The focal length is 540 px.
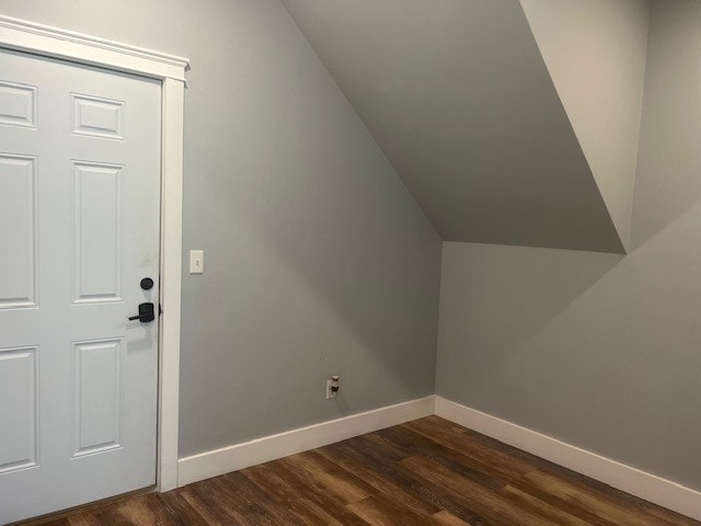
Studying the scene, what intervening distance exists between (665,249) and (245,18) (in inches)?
96.0

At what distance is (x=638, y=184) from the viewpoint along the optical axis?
2.80 meters

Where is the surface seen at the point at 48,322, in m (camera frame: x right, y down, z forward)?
(-1.30, 0.26, 2.31)

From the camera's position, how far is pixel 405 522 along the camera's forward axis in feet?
8.13

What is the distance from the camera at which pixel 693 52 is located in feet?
8.45

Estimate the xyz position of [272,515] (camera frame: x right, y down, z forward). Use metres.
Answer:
(-0.36, 1.17, 2.48)

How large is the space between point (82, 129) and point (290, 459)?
2.03m

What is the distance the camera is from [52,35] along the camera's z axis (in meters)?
2.20

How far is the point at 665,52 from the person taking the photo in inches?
105

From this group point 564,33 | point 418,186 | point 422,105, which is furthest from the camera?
point 418,186

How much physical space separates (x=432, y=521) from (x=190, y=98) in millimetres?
2311

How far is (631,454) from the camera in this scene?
9.36 feet

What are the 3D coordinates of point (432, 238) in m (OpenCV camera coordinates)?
(0.58, -0.18, 3.82)

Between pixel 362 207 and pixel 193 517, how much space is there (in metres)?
1.94

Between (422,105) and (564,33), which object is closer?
(564,33)

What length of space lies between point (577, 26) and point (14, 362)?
2843 millimetres

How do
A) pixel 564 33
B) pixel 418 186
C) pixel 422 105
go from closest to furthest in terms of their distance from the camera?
pixel 564 33, pixel 422 105, pixel 418 186

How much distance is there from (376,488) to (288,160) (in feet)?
5.96

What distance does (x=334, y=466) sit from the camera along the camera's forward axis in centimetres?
302

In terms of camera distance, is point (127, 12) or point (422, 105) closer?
point (127, 12)

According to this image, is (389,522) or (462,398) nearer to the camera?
(389,522)

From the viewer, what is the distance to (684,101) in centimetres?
262

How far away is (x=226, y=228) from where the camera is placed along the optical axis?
278 cm
